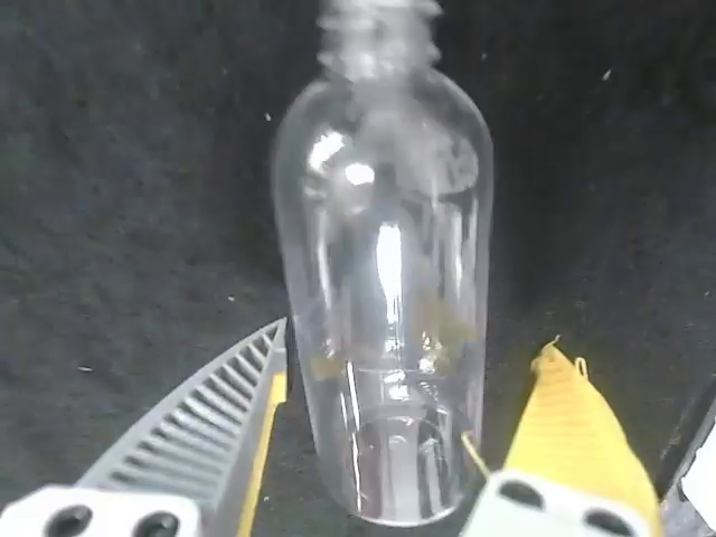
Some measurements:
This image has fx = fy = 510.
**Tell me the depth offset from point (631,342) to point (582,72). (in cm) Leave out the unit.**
-3.0

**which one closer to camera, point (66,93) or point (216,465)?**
point (216,465)

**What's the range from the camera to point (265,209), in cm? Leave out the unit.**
12.5

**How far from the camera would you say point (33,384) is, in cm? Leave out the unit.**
14.2

